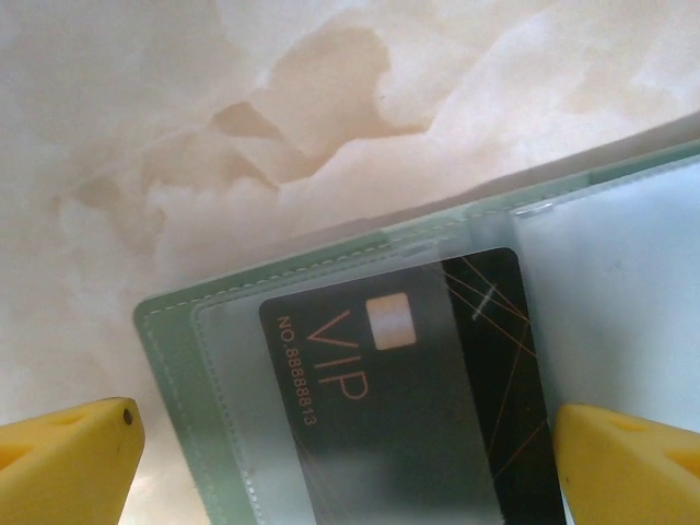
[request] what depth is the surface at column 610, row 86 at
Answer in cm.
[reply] 8.8 centimeters
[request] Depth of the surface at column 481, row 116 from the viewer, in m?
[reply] 0.091 meters
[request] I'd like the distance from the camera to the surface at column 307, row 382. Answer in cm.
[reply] 9.6 centimeters
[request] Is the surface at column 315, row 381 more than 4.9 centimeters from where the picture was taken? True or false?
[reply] True
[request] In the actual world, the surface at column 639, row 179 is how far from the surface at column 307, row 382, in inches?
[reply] 3.2 inches
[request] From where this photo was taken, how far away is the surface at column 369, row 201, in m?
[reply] 0.095 meters
